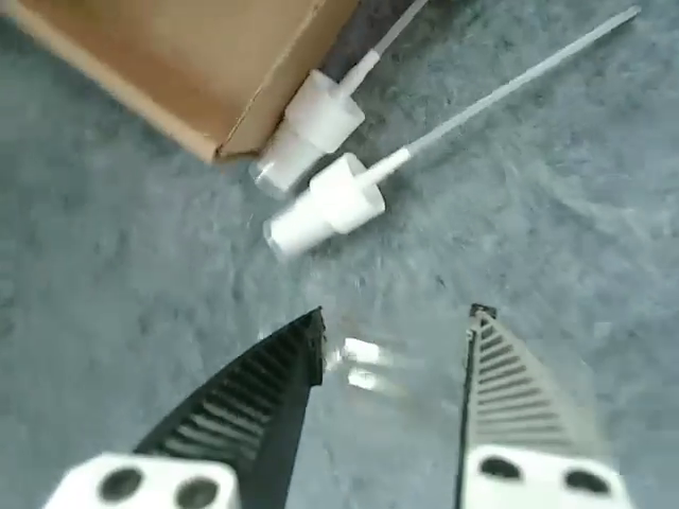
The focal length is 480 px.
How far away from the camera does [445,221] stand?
173mm

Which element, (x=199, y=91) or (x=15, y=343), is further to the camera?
(x=15, y=343)

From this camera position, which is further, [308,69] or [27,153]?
[27,153]

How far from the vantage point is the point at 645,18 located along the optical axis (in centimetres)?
14.7

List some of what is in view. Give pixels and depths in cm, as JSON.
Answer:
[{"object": "cardboard box", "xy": [160, 54], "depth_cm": 17.5}]

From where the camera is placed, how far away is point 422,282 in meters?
0.181

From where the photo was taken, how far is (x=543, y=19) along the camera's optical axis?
0.153m

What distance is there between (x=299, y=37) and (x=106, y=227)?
0.121 m

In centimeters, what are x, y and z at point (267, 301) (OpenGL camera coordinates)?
(-2.9, -2.0, -19.5)

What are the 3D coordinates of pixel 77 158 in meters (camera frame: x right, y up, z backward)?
(-0.106, 0.038, -0.195)

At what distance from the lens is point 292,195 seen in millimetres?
182

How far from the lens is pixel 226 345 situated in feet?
0.668

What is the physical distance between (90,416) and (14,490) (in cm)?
7.7

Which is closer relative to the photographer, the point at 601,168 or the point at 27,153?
the point at 601,168

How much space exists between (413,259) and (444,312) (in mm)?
24

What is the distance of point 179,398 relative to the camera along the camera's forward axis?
0.214 m

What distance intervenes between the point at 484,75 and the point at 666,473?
0.533 ft

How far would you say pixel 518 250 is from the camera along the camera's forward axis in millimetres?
171
